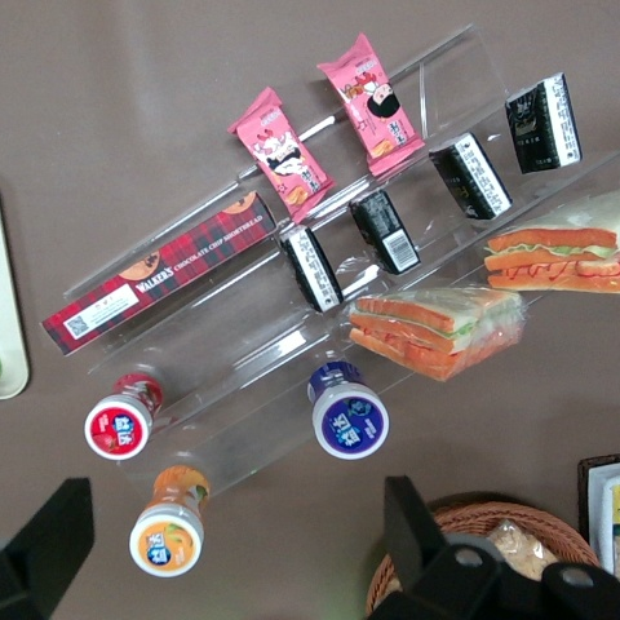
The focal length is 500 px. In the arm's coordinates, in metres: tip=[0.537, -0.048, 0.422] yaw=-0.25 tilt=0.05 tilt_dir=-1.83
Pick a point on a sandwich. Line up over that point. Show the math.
Sandwich: at (437, 332)
Going straight down, the gripper lands at: (267, 292)
Error right in the image ≈ 0.119 m
Error up in the image ≈ 0.004 m
Image right, in the arm's axes = (cos(yaw), sin(yaw)) = (cos(-0.25), sin(-0.25)) = (0.969, -0.247)
Image up, in the arm's axes = (-sin(yaw), cos(yaw)) = (0.247, 0.969)
Move = error right * image right + error up * image up = 0.119 * (0.969, -0.247) + 0.004 * (0.247, 0.969) = (0.116, -0.026) m
New position = tip + move = (0.537, -0.048) + (0.116, -0.026) = (0.653, -0.074) m
Distance to move = sqrt(0.116^2 + (-0.026)^2) = 0.119 m
Lined up before moving (within 0.02 m)? 0.119 >= 0.02, so no
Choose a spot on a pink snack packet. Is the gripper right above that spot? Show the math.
Pink snack packet: at (264, 129)
Going straight down, the gripper lands at: (267, 292)
Error right in the image ≈ 0.003 m
Error up in the image ≈ 0.168 m
Image right, in the arm's axes = (cos(yaw), sin(yaw)) = (cos(-0.25), sin(-0.25)) = (0.969, -0.247)
Image up, in the arm's axes = (-sin(yaw), cos(yaw)) = (0.247, 0.969)
Move = error right * image right + error up * image up = 0.003 * (0.969, -0.247) + 0.168 * (0.247, 0.969) = (0.044, 0.162) m
New position = tip + move = (0.537, -0.048) + (0.044, 0.162) = (0.581, 0.114) m
Distance to move = sqrt(0.044^2 + 0.162^2) = 0.168 m
Lined up (within 0.02 m)? 0.168 >= 0.02, so no
